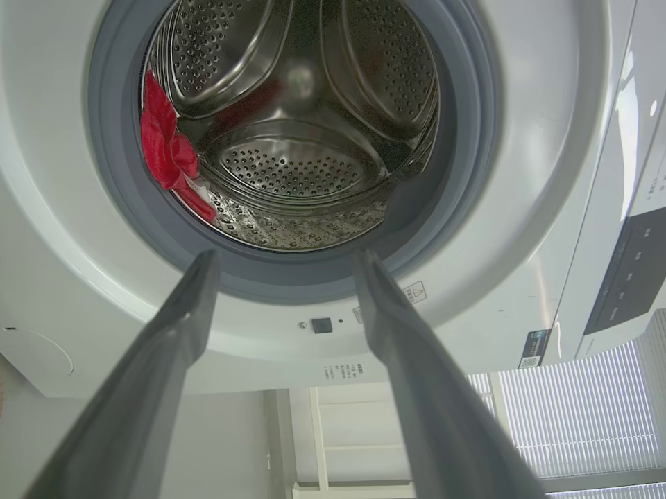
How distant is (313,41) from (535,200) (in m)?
0.454

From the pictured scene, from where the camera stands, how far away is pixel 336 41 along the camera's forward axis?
57.4 cm

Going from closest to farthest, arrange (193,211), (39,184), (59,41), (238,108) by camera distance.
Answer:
(59,41) → (39,184) → (193,211) → (238,108)

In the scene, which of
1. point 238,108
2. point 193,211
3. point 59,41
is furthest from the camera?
point 238,108

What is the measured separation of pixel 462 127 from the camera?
0.945 ft

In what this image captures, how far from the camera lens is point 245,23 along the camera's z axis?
1.848ft

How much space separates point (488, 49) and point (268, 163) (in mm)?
518

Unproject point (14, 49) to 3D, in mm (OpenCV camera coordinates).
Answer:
(-254, -161, 233)

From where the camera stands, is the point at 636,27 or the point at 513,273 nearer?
the point at 636,27

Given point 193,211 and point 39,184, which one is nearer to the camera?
point 39,184

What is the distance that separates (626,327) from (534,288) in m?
0.158

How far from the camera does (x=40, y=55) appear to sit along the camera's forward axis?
0.238m

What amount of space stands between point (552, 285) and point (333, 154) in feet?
1.533

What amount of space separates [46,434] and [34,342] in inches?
8.73

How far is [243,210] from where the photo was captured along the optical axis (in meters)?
0.696

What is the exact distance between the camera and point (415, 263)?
1.209 feet

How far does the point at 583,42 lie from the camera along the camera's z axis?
248mm

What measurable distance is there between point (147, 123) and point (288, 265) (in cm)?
22.7

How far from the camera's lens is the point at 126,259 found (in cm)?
35.3

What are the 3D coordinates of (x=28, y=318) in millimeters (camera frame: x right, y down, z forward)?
(-374, 86, 377)

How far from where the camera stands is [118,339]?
1.288 feet

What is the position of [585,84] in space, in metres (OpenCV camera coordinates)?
(0.185, -0.122, 0.264)

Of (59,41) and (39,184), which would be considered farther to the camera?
(39,184)
